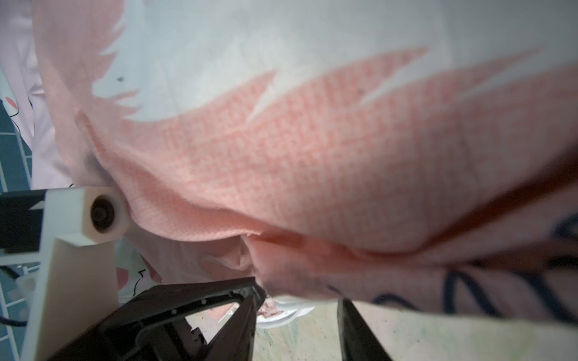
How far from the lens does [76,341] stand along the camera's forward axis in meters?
0.092

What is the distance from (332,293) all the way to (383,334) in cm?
8.3

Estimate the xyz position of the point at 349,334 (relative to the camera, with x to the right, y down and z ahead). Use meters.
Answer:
(0.022, 0.051, 0.073)

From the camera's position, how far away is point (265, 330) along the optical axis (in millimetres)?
217

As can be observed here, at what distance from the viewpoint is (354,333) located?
69mm

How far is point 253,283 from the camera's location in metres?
0.116

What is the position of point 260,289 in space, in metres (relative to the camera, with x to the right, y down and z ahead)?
(-0.017, 0.057, 0.117)

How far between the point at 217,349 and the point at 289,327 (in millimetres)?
153

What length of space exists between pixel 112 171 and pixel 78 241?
0.034 metres

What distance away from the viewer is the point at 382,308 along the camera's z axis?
0.134 meters

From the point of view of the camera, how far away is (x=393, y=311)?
0.129 meters

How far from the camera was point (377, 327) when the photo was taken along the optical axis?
13.8cm

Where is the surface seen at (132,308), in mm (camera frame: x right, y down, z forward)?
(-81, 59, 104)

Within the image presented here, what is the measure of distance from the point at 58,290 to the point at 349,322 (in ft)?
0.417

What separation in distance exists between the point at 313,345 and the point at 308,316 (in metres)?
0.025

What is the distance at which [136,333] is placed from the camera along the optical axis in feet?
0.327

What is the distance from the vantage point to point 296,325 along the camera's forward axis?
7.38 inches

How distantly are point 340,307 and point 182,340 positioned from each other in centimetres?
9.5
